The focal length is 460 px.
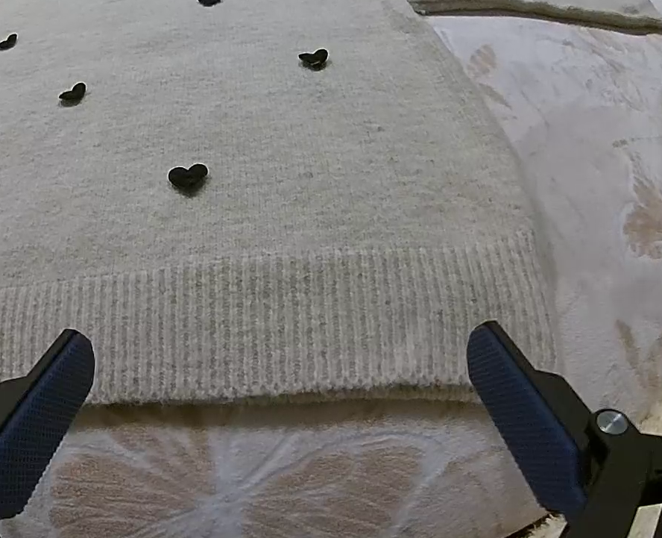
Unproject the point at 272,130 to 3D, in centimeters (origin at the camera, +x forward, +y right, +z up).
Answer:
(23.2, -3.0, 7.2)

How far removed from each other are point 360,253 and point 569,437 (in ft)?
0.435

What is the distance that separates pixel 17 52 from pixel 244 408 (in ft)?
1.041

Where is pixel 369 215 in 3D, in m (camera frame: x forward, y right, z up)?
(0.207, 0.017, 0.024)

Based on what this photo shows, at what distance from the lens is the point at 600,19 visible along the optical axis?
0.373 m

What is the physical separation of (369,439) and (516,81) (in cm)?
25.4

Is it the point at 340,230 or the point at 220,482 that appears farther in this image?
the point at 340,230

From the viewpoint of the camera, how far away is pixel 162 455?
15.1 centimetres

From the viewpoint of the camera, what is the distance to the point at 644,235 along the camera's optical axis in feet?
0.716

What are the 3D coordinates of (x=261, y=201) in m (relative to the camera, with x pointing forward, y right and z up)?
(0.207, -0.032, 0.030)

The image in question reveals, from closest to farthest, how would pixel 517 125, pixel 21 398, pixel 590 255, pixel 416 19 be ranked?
1. pixel 21 398
2. pixel 590 255
3. pixel 517 125
4. pixel 416 19

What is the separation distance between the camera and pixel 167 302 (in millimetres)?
176

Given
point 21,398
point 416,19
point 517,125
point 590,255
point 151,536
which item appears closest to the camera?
point 21,398

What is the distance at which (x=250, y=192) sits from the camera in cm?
21.0

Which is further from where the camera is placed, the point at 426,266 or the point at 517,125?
the point at 517,125

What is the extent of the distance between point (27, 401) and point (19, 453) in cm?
1.1

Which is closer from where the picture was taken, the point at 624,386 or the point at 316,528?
the point at 316,528

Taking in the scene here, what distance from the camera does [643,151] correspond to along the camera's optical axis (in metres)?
0.258

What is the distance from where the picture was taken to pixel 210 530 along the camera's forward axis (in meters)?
0.142

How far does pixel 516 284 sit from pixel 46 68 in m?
0.322

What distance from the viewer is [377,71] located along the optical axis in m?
0.268

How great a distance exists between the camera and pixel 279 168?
21.9cm

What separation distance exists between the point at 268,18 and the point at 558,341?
0.927ft
